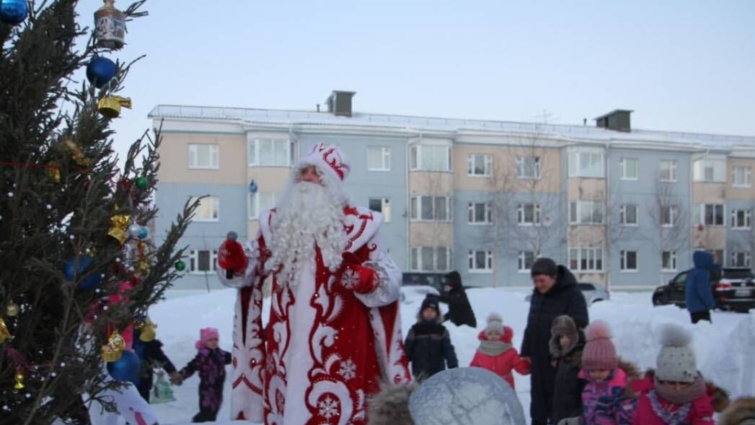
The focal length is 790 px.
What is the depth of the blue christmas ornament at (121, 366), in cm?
474.6
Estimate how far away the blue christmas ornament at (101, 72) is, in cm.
466.4
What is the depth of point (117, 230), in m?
4.63
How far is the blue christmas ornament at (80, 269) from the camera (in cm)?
448.8
